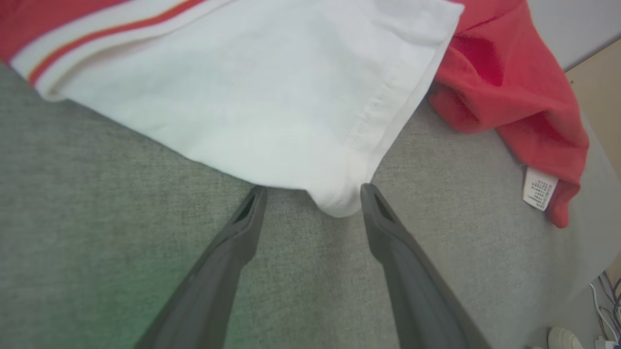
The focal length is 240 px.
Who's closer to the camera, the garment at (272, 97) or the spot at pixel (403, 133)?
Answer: The garment at (272, 97)
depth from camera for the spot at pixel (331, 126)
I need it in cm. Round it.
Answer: 12 centimeters
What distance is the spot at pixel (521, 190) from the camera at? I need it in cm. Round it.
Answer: 19 centimeters
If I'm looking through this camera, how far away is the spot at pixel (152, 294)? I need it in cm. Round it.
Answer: 8 centimeters
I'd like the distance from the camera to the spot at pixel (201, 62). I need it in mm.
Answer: 94 millimeters
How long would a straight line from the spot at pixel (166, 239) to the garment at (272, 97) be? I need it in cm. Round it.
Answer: 7 centimeters
